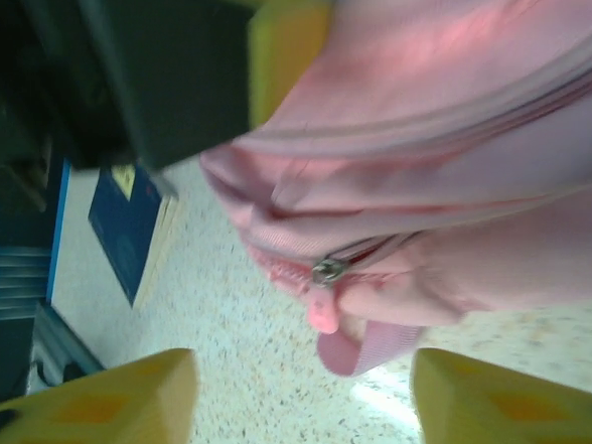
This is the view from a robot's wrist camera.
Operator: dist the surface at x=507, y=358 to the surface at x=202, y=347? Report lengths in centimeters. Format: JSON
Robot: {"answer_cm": 23.4}
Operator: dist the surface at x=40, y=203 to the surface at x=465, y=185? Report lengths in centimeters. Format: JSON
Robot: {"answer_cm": 12.6}
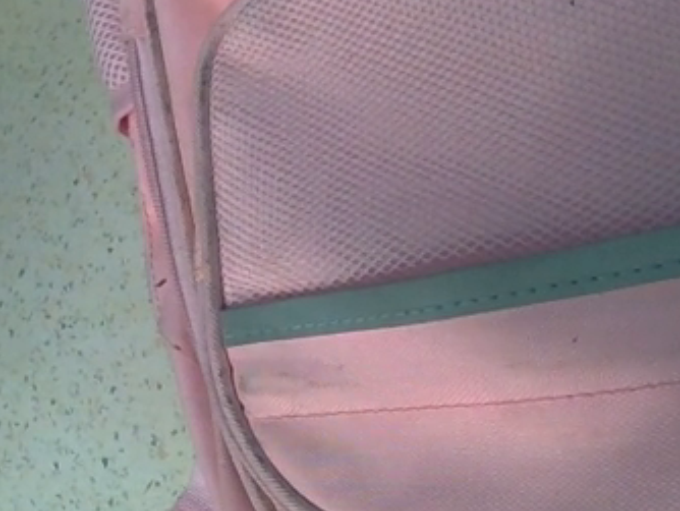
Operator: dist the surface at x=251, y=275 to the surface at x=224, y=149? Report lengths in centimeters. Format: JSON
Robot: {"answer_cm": 3.4}
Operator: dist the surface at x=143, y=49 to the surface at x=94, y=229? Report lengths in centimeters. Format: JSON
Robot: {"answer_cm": 11.4}
